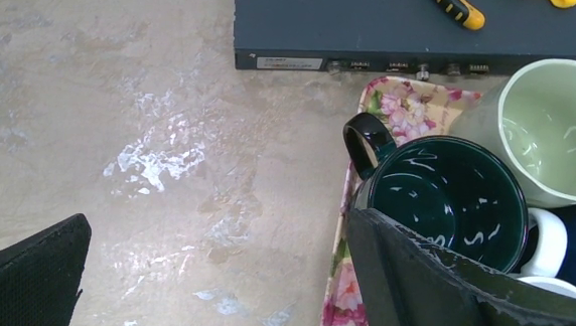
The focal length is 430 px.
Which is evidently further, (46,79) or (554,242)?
(46,79)

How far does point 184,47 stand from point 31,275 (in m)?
0.279

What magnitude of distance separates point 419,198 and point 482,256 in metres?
0.060

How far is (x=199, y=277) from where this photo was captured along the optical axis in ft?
1.038

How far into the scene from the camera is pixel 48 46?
340 millimetres

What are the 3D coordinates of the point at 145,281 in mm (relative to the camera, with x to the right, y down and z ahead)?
(-105, 87, 312)

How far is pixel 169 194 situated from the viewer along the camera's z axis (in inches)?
12.83

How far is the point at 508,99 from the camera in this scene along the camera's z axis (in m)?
0.307

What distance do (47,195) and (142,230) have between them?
7.9cm

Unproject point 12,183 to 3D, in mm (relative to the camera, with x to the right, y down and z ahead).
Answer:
(-213, 16, 316)

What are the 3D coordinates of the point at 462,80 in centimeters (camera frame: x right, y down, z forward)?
(14.0, -6.7, 36.1)

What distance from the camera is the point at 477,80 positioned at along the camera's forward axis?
0.362 meters

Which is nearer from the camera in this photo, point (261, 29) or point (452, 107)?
point (261, 29)

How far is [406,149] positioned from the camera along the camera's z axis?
0.843 feet

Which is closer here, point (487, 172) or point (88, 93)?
point (487, 172)

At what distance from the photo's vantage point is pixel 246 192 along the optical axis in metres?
0.332

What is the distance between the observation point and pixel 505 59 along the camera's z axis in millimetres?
333

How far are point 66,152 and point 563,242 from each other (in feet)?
1.108

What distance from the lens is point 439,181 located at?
30.8 cm

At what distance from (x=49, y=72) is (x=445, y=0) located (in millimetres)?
311

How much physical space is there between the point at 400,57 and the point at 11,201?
314 mm

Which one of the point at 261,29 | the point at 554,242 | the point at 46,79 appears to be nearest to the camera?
the point at 554,242

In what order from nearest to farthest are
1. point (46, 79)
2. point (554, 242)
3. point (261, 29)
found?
point (554, 242) < point (261, 29) < point (46, 79)
